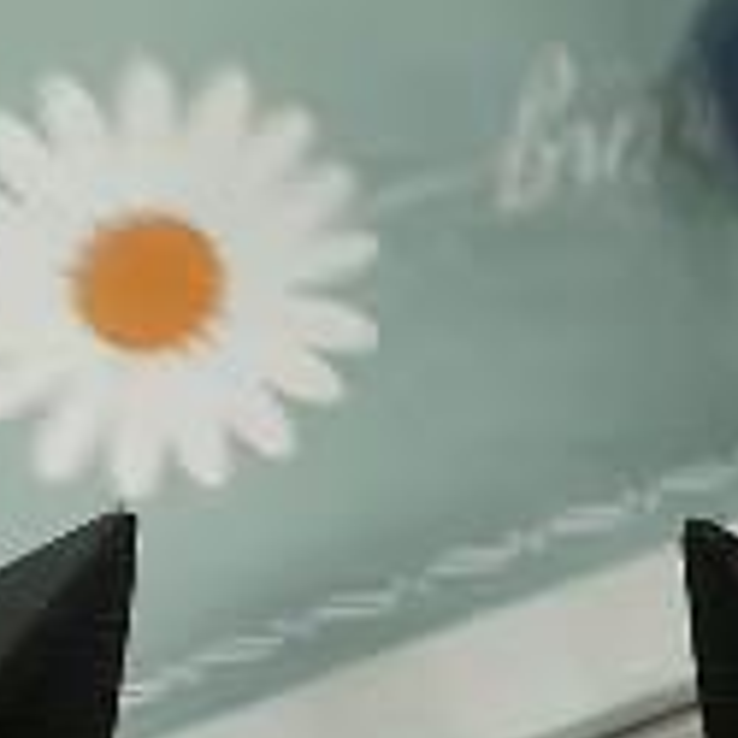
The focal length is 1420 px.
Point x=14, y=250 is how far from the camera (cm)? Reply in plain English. It's about 36.6 centimeters away.
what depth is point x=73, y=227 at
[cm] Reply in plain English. 36.7 centimeters, roughly.
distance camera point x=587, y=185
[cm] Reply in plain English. Close to 38.0 centimeters.
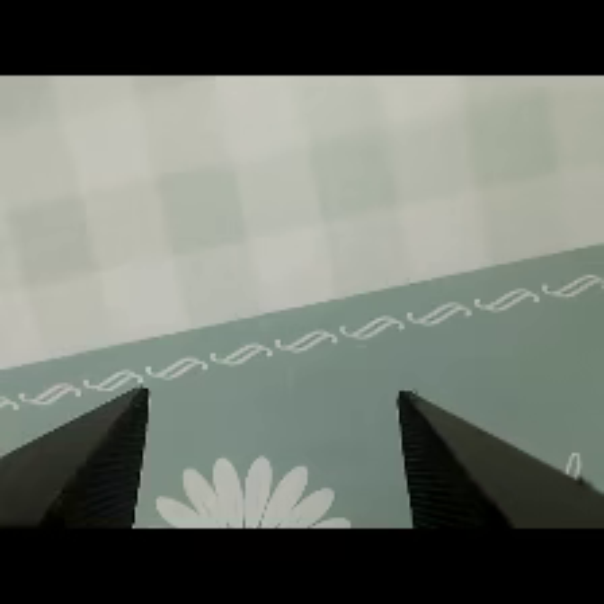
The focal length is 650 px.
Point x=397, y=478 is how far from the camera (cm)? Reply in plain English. It's about 34.5 centimeters away.
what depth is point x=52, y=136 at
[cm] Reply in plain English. 31.6 centimeters, roughly.
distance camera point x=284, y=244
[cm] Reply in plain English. Close to 32.4 centimeters.
